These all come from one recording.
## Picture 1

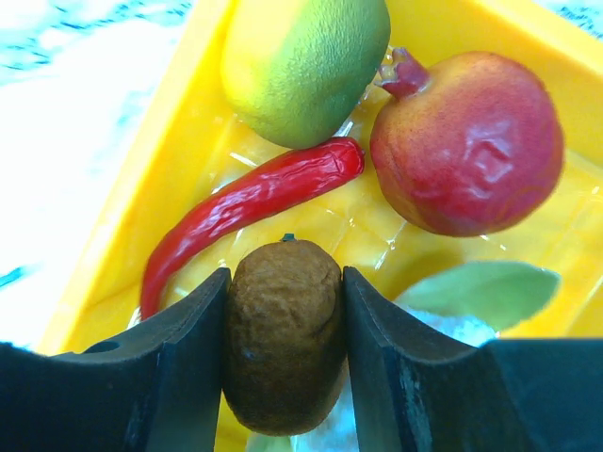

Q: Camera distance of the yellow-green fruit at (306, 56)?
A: 12.4 centimetres
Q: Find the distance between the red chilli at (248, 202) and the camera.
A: 17.3 centimetres
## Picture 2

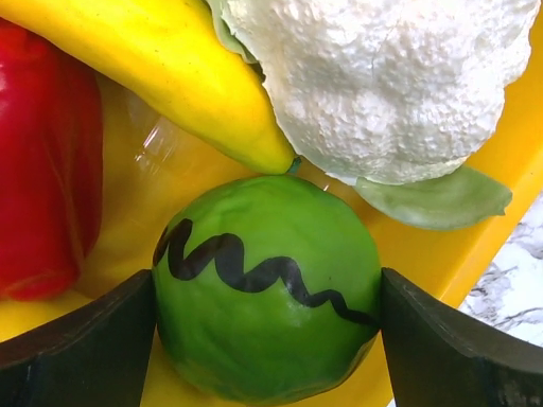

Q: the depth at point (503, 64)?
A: 11.8 centimetres
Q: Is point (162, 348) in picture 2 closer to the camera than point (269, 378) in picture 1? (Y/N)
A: N
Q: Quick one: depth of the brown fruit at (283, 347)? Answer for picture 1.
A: 11.0 centimetres
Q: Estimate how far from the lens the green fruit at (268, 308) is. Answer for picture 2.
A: 11.1 centimetres
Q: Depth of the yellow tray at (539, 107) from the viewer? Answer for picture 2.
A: 14.5 centimetres
